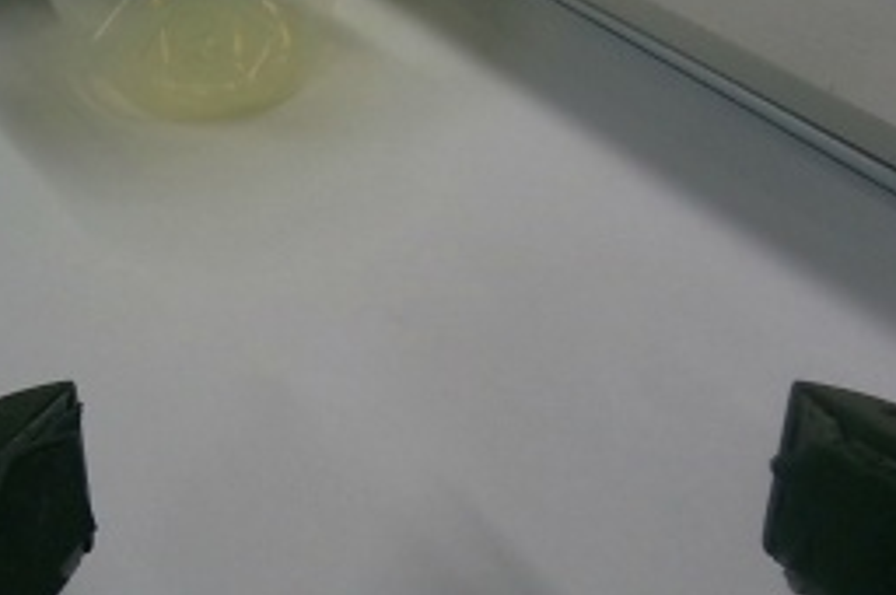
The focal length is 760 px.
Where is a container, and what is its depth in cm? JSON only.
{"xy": [197, 26], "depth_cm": 25.2}
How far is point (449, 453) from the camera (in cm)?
16.3
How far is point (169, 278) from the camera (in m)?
0.195
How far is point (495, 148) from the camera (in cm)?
21.5
